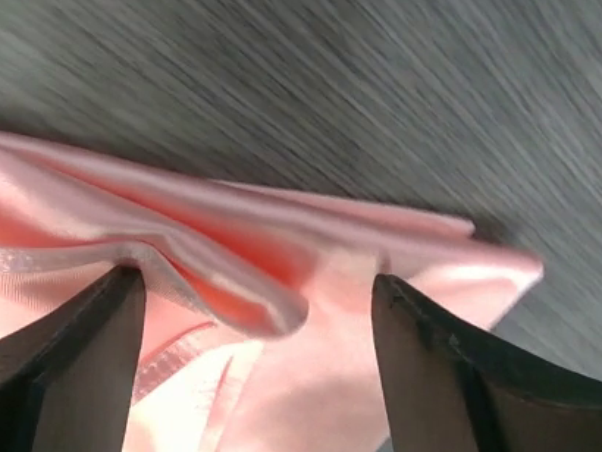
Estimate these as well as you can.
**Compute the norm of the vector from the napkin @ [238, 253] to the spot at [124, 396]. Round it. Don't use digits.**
four centimetres

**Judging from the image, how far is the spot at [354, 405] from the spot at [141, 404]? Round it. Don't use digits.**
eight centimetres

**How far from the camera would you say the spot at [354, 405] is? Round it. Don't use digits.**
twenty-two centimetres

